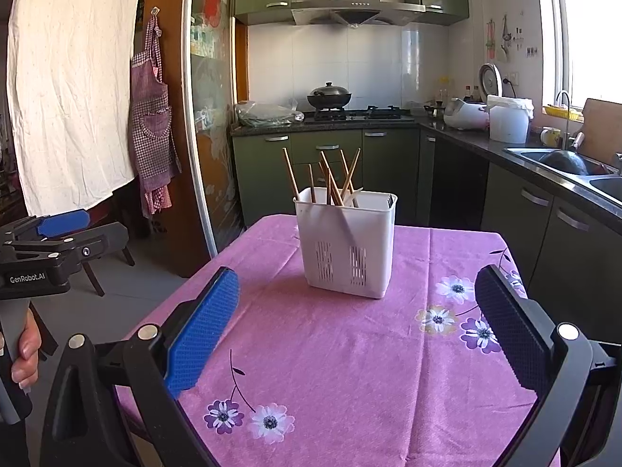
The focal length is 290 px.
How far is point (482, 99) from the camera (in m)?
1.681
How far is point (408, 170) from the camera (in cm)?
201.3
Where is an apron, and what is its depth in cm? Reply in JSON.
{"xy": [155, 155], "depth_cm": 117.6}
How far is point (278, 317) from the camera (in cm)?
39.5
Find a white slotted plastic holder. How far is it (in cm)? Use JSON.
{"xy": [346, 245], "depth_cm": 41.0}
